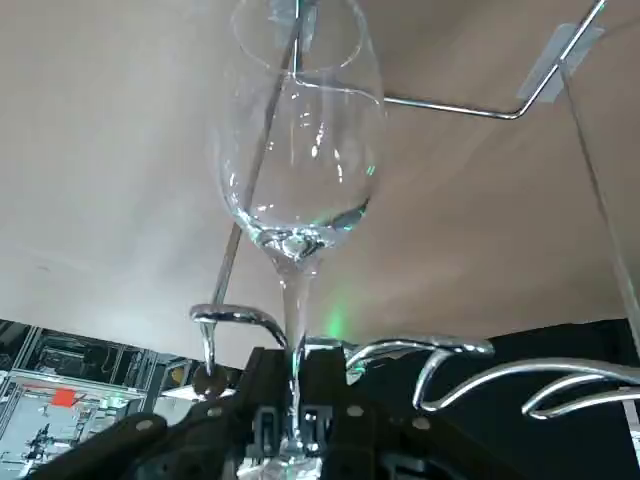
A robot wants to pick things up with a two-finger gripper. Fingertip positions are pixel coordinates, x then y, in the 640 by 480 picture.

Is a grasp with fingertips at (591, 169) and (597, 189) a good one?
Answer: No

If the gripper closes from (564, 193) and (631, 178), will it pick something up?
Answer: Yes

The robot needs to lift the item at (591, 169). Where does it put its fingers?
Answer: [[573, 185], [617, 173]]

